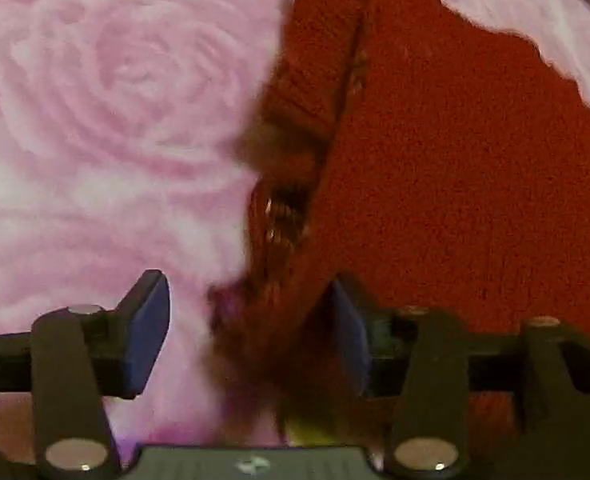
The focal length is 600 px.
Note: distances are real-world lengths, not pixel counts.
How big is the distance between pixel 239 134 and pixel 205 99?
2.1 centimetres

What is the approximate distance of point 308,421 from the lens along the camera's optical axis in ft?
0.613

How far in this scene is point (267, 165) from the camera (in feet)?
0.776

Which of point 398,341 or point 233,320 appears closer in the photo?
point 398,341

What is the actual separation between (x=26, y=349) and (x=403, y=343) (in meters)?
0.065

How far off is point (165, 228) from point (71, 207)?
1.27 inches

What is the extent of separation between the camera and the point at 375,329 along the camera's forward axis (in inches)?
4.20

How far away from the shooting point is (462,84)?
263 mm

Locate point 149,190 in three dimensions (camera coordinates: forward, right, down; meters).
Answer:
(0.203, -0.051, -0.017)

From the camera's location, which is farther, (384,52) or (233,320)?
(384,52)

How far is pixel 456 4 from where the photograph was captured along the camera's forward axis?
0.434m

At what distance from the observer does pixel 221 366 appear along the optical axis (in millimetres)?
182

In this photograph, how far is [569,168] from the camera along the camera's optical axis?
27.1 cm

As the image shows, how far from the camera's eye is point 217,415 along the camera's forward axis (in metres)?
0.173

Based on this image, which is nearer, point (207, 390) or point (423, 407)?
point (423, 407)

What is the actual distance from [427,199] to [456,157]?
0.108 ft

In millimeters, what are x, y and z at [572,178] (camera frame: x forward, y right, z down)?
(268, 136, -26)

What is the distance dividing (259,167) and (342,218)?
6.2cm

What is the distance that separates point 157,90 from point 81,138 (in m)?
0.043

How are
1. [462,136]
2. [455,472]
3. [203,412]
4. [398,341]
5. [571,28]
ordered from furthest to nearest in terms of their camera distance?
[571,28]
[462,136]
[203,412]
[398,341]
[455,472]

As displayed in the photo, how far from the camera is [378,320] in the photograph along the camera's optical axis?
10.8cm

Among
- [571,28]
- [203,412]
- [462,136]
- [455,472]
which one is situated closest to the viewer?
[455,472]

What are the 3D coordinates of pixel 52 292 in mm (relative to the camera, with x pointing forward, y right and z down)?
(166, -71, 17)
